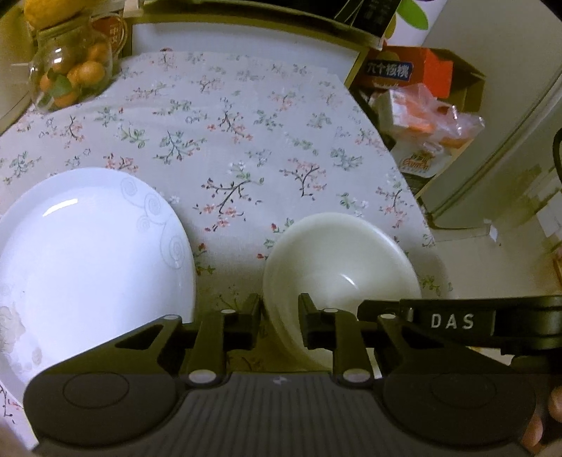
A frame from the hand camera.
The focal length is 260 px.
- estimated depth of the plates at (84, 253): 14.5 cm
- d_depth(the point at (443, 141), the bowl at (342, 271)): 28.6 cm
- distance from camera to the tabletop at (228, 141): 26.4 cm
